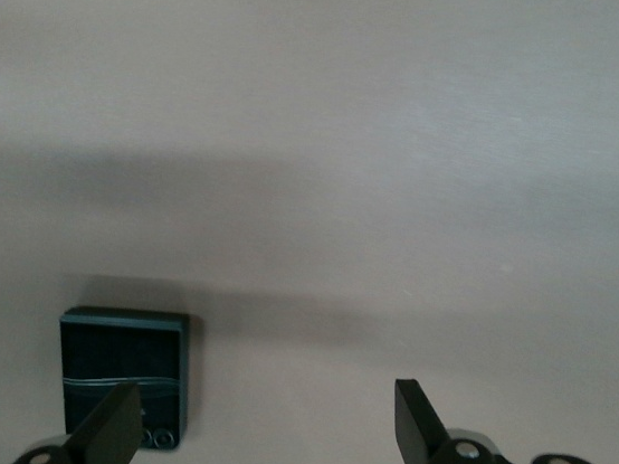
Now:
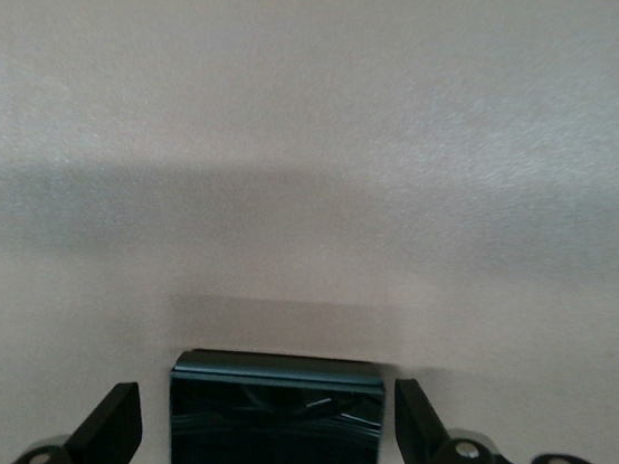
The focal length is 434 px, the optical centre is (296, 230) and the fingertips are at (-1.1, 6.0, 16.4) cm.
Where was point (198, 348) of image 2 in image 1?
[84, 304]
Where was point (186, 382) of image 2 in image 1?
[74, 327]
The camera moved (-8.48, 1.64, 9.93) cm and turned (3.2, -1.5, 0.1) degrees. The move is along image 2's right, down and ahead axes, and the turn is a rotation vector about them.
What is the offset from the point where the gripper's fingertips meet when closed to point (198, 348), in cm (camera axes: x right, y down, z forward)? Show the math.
Match in image 1: (84, 304)
Lens distortion: small
With the camera's turn undone = (84, 304) rotated by (-3.2, 1.5, -0.1) degrees = (96, 328)
Shift in x = 96 - 198 = -102 px
Pixels from centre = 96 - 296 = -200 px
Depth = (focal length * move right - pixels from centre * move ahead) / shift = (434 * (-8.48) - (-200) * 9.93) / (-102) = (-3680.32 - (-1986)) / (-102) = -1694.32 / (-102) = 16.6 cm
Right of the camera = (x - centre x) * depth / focal length = (198 - 296) * 16.6 / 434 = -3.7 cm
Down from the camera = (y - centre y) * depth / focal length = (348 - 230) * 16.6 / 434 = 4.5 cm
From the fingertips = (right, down, depth) - fingertips = (-3.7, 4.5, 16.6) - (-1.1, 6.0, 16.4) = (-2.6, -1.5, 0.2) cm
Between the fingers? maybe
